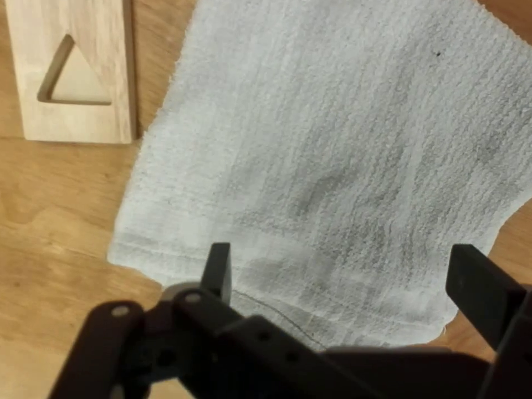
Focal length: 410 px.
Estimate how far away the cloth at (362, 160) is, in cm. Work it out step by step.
Physical size ≈ 19.8 cm
Edge pixels: (171, 81), (506, 220)
Size in the image = √((506 - 171)² + (220 - 81)²) = 363 px
Distance from the camera = focal length × physical size / size in the image = 410 × 19.8 / 363 = 22.4 cm
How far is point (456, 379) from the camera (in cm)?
8.6
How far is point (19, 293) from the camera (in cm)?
25.4
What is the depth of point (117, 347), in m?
0.093
